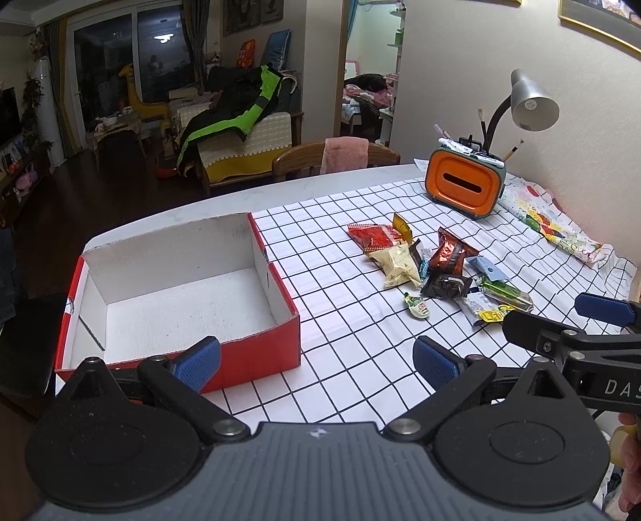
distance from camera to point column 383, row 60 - 3254 mm
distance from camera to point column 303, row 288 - 468 mm
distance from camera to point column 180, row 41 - 3214 mm
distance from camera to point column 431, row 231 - 608 mm
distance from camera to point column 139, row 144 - 2917 mm
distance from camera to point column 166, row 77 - 3469 mm
